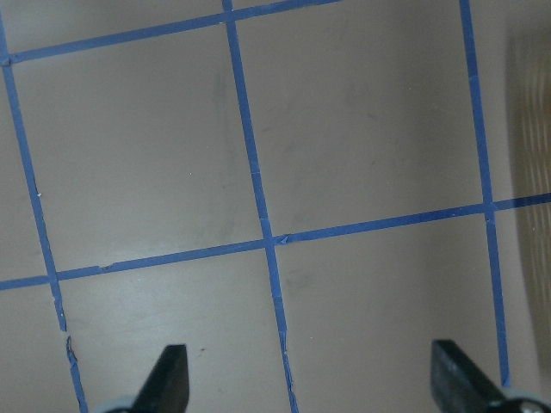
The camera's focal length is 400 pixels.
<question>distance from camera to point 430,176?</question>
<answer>approx. 42.3 cm</answer>
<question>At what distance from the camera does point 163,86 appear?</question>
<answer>approx. 41.8 cm</answer>
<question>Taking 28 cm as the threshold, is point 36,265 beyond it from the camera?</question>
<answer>yes</answer>
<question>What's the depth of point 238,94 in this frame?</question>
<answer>approx. 41.7 cm</answer>
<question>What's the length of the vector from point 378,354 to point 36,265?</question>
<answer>approx. 39.6 cm</answer>
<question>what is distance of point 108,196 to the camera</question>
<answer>approx. 43.3 cm</answer>
